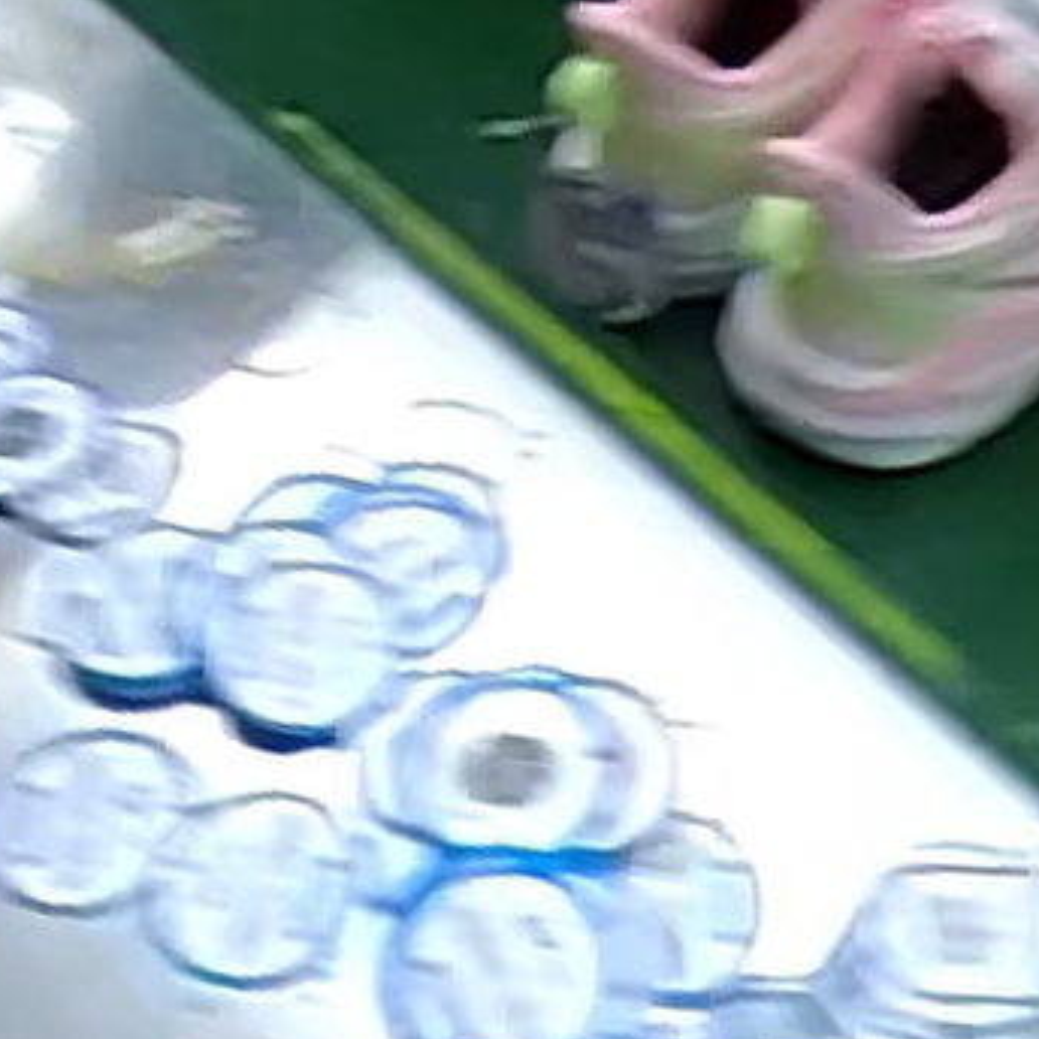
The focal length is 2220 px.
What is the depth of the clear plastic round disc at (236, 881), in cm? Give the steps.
Endpoints: (148, 891), (350, 891)
True size: about 4.6 cm
Size in pixels = 350 - 148 = 202 px
Depth = focal length * true size / size in pixels = 2220 * 4.6 / 202 = 50.6 cm
